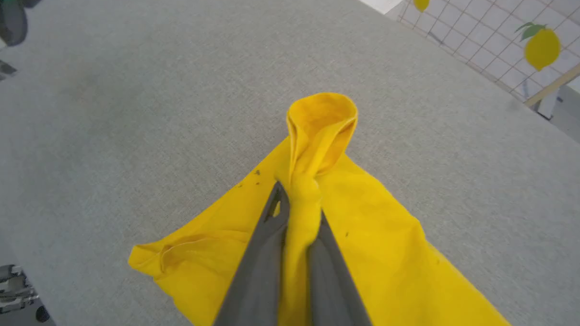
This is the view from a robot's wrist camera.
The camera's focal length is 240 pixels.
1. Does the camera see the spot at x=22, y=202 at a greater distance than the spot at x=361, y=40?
no
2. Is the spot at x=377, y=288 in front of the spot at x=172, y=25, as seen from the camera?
yes
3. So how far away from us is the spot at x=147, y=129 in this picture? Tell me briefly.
Maybe 219 millimetres.
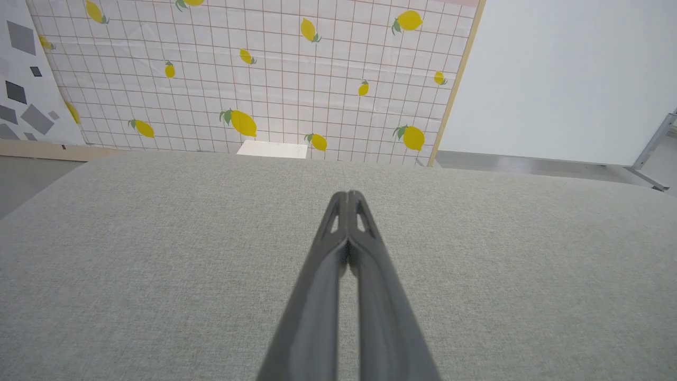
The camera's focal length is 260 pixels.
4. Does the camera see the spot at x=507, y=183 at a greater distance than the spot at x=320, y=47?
no
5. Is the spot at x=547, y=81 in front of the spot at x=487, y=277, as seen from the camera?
no
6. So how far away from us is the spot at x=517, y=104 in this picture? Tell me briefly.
Maybe 1045 millimetres.
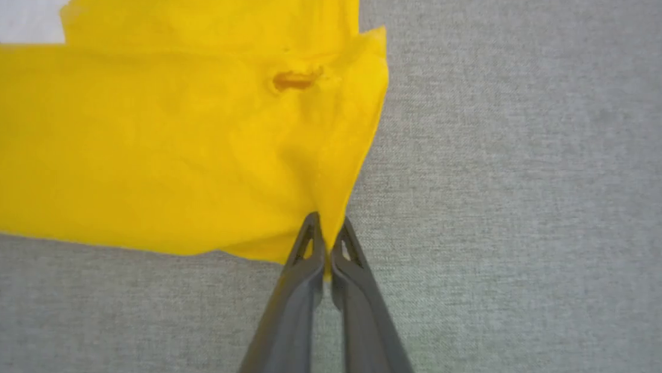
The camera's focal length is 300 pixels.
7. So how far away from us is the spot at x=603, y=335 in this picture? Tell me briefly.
Maybe 120 millimetres.
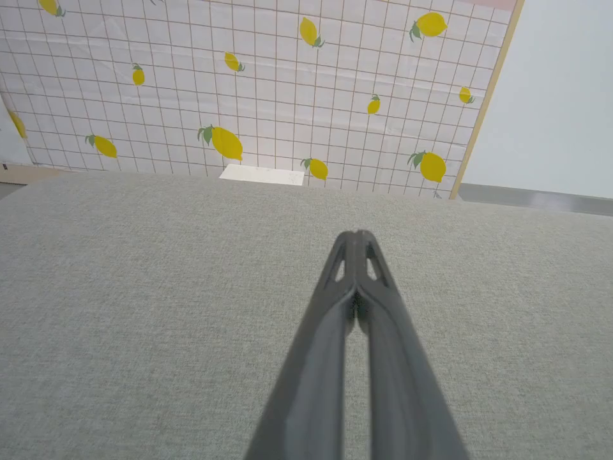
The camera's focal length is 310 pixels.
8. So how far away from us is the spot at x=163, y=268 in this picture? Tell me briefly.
Maybe 269 millimetres.
